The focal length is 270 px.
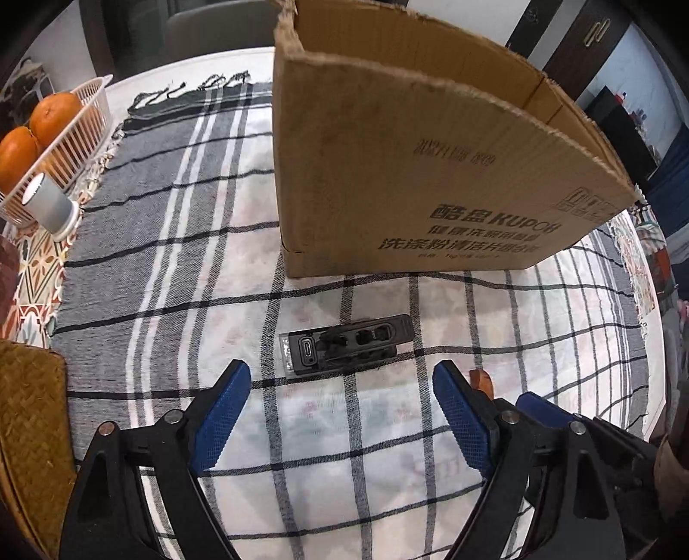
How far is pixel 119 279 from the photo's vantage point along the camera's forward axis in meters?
0.16

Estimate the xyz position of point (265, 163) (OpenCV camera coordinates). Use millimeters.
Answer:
(-70, -118, 215)

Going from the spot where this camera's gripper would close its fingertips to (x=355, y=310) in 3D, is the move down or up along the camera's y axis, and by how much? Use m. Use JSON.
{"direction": "up", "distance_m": 0.023}

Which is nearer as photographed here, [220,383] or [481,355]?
[220,383]

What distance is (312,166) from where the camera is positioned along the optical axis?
8.2 centimetres

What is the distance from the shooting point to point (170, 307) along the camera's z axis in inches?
6.45

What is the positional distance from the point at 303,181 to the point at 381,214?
41mm

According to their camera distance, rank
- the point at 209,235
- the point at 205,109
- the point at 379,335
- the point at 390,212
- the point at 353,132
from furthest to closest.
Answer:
the point at 205,109 → the point at 209,235 → the point at 379,335 → the point at 390,212 → the point at 353,132

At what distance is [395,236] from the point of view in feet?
0.45

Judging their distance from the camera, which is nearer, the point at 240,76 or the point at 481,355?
the point at 481,355

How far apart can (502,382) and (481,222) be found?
141mm

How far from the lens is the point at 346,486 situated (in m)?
0.14

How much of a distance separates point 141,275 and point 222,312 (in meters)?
0.08

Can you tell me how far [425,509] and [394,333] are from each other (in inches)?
5.80

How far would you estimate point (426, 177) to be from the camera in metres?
0.09

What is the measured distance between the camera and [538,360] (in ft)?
0.65

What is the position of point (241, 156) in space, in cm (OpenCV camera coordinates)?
(-9.5, -13.0, 21.5)

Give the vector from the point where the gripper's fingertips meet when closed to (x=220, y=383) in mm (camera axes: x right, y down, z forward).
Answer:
(-48, 1, -38)

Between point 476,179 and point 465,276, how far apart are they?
0.437ft

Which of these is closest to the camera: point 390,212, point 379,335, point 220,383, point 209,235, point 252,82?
point 220,383

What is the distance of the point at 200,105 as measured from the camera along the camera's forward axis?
0.779 ft

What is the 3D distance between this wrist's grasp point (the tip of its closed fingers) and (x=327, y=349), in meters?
0.01

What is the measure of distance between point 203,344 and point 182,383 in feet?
0.10

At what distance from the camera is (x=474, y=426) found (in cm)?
7.1

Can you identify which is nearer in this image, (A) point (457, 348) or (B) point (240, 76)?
(A) point (457, 348)

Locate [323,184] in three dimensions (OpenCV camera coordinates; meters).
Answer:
(-0.007, -0.040, 0.091)

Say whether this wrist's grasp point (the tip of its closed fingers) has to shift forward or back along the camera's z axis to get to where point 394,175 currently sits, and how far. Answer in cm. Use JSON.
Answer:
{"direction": "back", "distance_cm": 4.1}
